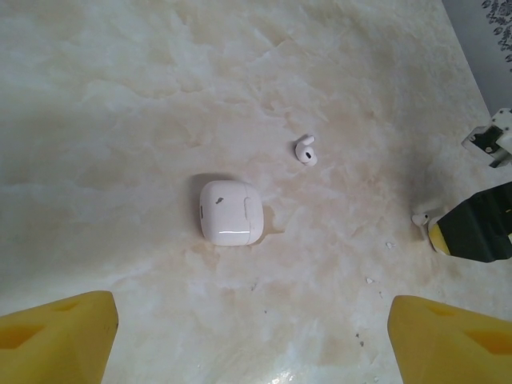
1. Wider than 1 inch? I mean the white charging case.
yes
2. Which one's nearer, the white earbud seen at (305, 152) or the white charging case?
the white charging case
